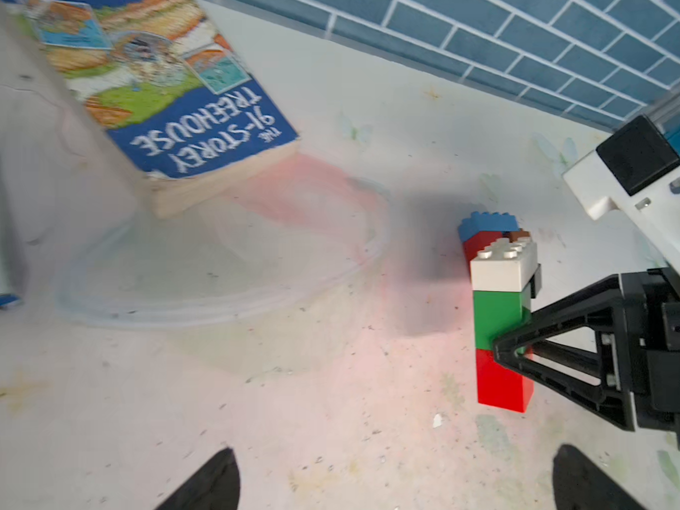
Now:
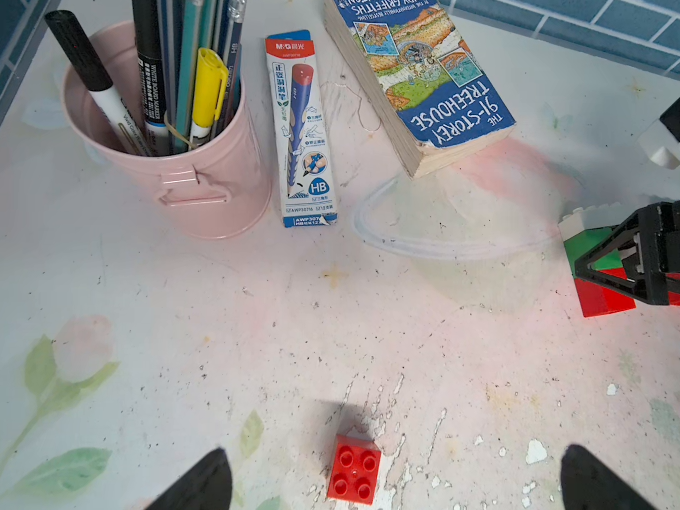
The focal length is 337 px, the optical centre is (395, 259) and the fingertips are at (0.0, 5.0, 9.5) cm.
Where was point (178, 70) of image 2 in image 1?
out of view
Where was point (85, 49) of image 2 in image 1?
out of view
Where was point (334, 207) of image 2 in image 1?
[1, 285]
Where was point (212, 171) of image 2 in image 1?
out of view
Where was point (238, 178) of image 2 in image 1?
out of view
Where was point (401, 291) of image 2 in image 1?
[151, 383]
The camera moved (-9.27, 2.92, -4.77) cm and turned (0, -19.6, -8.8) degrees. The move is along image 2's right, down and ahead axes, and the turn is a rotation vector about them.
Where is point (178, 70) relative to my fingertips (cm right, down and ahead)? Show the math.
Match in image 1: out of view, so can't triangulate
Depth: about 18.5 cm
Right of the camera: about -11.9 cm
Down from the camera: about -9.8 cm
Offset = (right, down, depth) - fingertips = (-11.9, -9.8, 18.5) - (0.0, 5.0, 9.5) = (-11.9, -14.8, 9.0) cm
Between the fingers? no
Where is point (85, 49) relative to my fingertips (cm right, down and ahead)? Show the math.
Match in image 1: out of view, so can't triangulate
Depth: about 18.7 cm
Right of the camera: about -17.2 cm
Down from the camera: about -11.0 cm
Offset = (right, down, depth) - fingertips = (-17.2, -11.0, 18.7) - (0.0, 5.0, 9.5) = (-17.2, -16.0, 9.2) cm
Between the fingers? no
